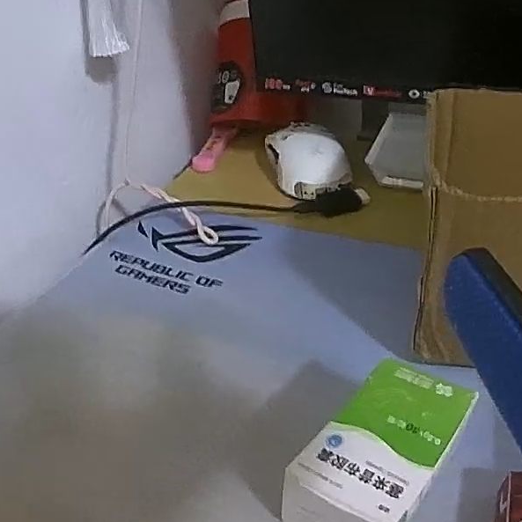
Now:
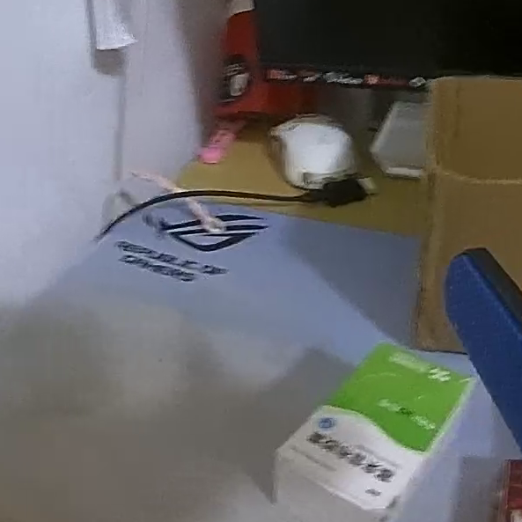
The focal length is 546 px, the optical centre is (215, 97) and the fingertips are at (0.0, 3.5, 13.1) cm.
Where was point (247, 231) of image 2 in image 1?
[241, 241]
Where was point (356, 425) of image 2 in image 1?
[364, 442]
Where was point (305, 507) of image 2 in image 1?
out of view
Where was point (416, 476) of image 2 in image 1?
[424, 491]
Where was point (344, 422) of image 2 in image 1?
[352, 439]
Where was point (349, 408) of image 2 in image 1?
[356, 424]
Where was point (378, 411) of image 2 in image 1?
[385, 427]
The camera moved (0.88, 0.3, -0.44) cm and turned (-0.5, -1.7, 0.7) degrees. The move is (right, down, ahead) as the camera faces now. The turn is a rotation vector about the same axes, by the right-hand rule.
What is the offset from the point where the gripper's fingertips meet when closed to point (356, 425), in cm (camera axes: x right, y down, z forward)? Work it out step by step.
Match in image 1: (364, 442)
Lens distortion: too large to triangulate
Estimated depth ≈ 16.8 cm
Right of the camera ≈ 5.2 cm
Down from the camera ≈ 12.0 cm
Offset = (right, down, depth) - fingertips = (5.2, 12.0, 16.8) - (0.0, 3.5, 13.1) = (5.2, 8.5, 3.7) cm
Is that point where the fingertips would close? no
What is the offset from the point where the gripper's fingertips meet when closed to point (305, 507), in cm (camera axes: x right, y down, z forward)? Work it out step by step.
Match in image 1: out of view, so can't triangulate
Estimated depth ≈ 16.3 cm
Right of the camera ≈ 3.4 cm
Down from the camera ≈ 15.7 cm
Offset = (right, down, depth) - fingertips = (3.4, 15.7, 16.3) - (0.0, 3.5, 13.1) = (3.4, 12.2, 3.2) cm
Is that point where the fingertips would close? no
